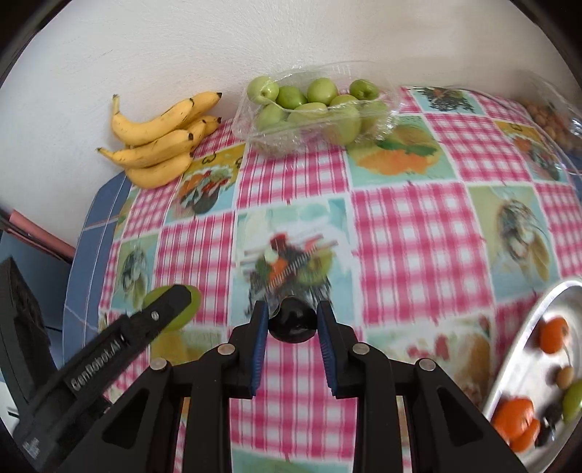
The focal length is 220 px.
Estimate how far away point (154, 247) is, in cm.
27.5
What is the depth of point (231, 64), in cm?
24.1
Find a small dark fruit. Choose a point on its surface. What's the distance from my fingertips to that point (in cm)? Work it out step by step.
Where the fingertips would meet: pixel (291, 311), depth: about 12.9 cm
Small dark fruit: pixel (292, 324), depth: about 11.7 cm
Forward = object depth - fingertip depth = 11.7 - 12.9 = -1.2 cm
Right of the fingertips: about 0.0 cm
Down from the fingertips: about 0.4 cm
Total distance = sqrt(forward^2 + right^2 + down^2) = sqrt((-1.2)^2 + 0.0^2 + 0.4^2) = 1.3 cm
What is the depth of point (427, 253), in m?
0.167
